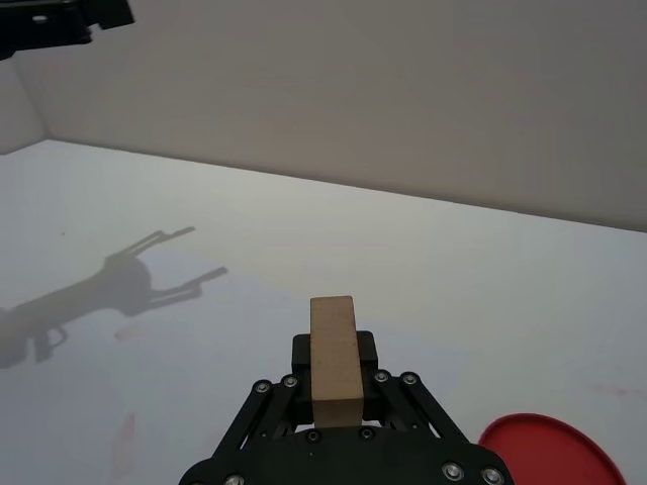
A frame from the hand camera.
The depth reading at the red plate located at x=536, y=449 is 19.9 centimetres.
